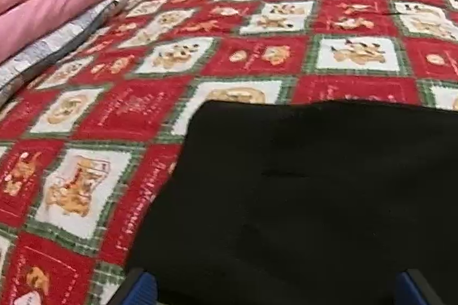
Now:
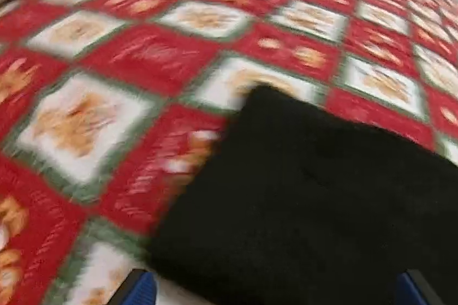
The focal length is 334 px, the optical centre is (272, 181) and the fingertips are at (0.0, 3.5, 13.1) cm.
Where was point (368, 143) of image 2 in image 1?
[334, 119]
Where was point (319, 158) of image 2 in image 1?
[282, 151]
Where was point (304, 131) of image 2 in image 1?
[263, 131]
